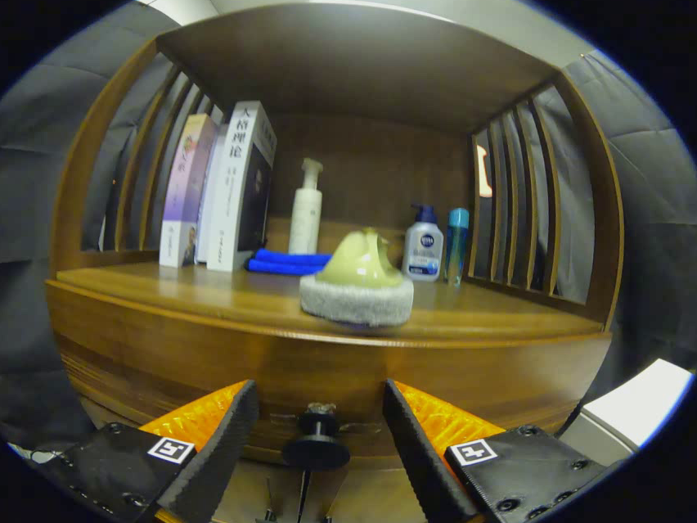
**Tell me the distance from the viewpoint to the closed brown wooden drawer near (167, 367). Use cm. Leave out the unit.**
13.2

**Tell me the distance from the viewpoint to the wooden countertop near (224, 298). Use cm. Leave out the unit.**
17.1

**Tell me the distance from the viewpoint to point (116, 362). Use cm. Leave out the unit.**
13.1

